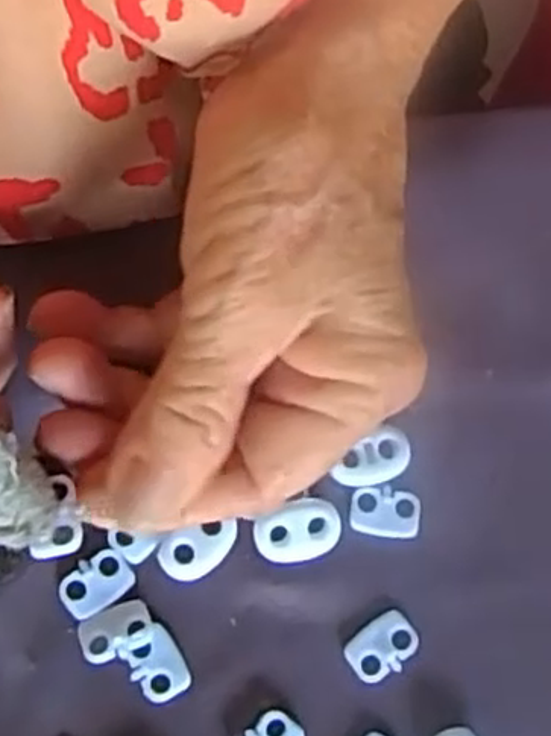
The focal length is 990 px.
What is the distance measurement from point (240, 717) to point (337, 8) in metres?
0.172

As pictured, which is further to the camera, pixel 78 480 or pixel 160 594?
pixel 160 594

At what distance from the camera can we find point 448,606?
0.857 feet

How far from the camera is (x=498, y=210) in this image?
0.949 feet

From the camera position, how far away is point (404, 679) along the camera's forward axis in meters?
0.256

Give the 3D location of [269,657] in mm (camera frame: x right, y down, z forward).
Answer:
(-2, 75, 255)

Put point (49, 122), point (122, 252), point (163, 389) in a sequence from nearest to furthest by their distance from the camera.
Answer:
point (163, 389) → point (49, 122) → point (122, 252)

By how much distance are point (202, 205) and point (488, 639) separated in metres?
0.135

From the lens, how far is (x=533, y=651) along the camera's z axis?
260 millimetres

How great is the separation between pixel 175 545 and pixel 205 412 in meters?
0.058

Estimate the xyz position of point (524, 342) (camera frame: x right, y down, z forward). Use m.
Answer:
(0.069, -0.007, 0.280)

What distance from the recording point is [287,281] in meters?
0.211

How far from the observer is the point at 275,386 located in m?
0.225

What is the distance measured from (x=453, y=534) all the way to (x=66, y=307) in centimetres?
11.8

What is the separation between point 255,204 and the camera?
0.207 metres

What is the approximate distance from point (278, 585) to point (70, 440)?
0.069 metres

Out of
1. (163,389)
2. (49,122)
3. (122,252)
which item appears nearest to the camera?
(163,389)

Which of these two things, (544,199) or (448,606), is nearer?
(448,606)

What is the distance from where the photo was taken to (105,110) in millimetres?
244

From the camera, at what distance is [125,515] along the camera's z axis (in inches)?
8.43

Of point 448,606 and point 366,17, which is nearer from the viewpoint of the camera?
point 366,17

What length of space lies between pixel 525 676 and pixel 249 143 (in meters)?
0.153

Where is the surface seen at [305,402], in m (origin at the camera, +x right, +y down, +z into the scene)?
(0.007, 0.008, 0.224)
